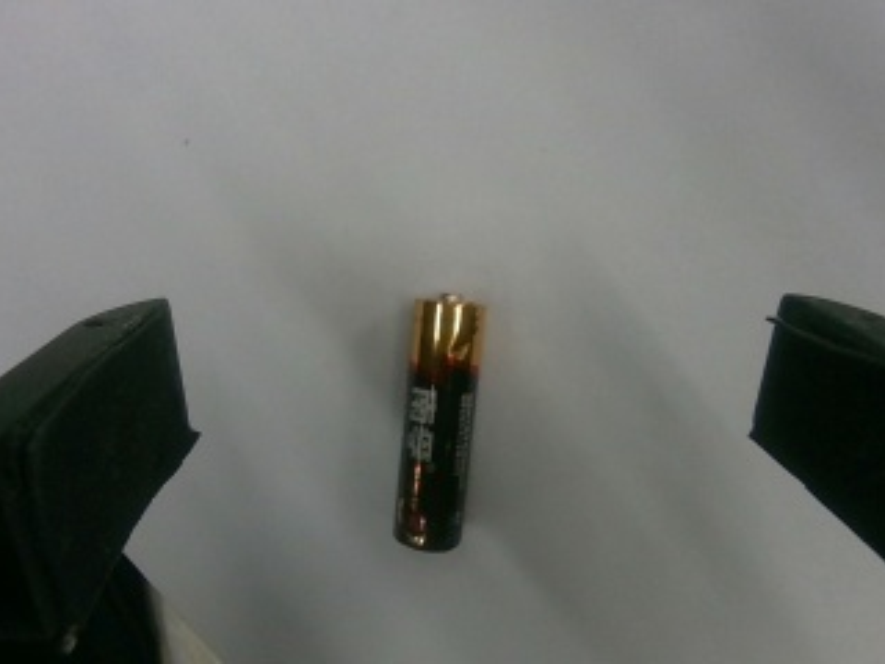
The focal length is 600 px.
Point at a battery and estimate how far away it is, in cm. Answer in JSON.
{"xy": [438, 424], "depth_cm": 11.6}
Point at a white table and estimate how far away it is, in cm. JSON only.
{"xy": [612, 153], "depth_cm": 12.3}
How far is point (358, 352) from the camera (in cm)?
12.7
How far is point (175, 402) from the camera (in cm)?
9.0
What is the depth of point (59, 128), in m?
0.12
